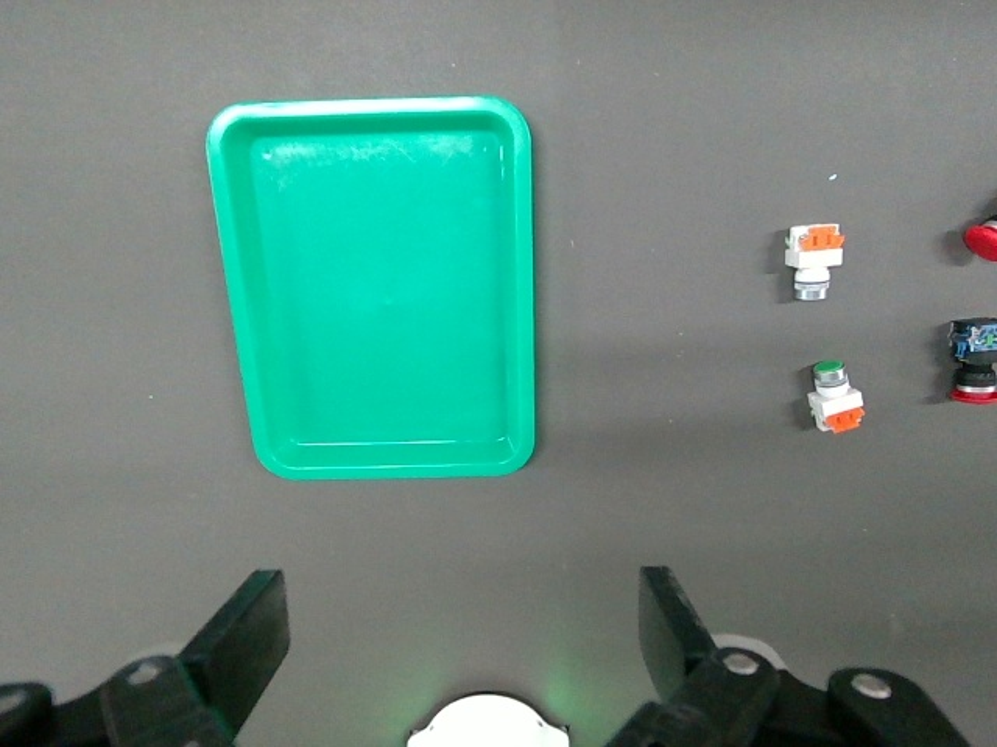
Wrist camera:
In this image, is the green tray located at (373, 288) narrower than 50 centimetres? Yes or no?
Yes
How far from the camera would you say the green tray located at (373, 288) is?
Approximately 54.7 centimetres
